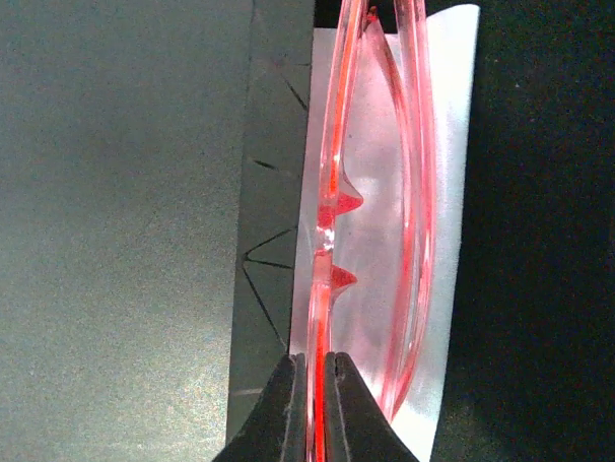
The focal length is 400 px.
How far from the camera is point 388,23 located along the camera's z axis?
0.401ft

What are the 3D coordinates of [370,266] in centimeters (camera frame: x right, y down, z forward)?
(2.0, 1.1, 12.6)

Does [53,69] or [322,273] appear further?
[53,69]

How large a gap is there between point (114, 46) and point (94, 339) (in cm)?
10.4

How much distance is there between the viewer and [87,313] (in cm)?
14.1

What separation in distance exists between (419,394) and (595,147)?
0.303 ft

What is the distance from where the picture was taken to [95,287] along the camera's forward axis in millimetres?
140

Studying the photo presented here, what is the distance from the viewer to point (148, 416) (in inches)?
5.46

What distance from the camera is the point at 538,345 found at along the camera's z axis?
0.401 feet

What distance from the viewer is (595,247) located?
0.393ft

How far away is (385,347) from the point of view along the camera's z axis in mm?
126

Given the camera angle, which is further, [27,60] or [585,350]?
[27,60]

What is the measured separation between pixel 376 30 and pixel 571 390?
12.6 centimetres

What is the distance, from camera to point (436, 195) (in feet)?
0.41

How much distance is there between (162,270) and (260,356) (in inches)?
2.16

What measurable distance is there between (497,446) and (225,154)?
0.423 ft

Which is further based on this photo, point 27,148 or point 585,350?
point 27,148

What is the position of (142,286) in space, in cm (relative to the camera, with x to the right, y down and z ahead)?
(-5.8, 2.0, 13.8)

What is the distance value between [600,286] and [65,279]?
178 millimetres

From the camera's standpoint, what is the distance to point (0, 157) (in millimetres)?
144

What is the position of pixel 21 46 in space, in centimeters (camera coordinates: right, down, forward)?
(-10.4, -6.7, 14.2)
